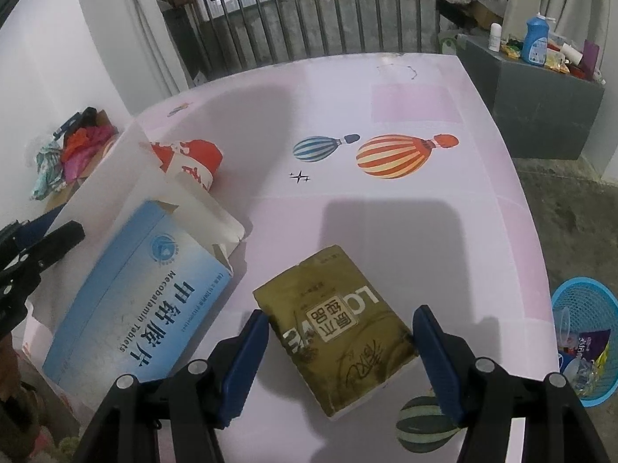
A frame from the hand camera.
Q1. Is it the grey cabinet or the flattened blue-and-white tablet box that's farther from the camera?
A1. the grey cabinet

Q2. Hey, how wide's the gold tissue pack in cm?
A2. approx. 4.8cm

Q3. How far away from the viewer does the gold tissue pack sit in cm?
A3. approx. 10.6cm

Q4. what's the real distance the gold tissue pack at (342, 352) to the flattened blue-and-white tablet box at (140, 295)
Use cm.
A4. approx. 11.5cm

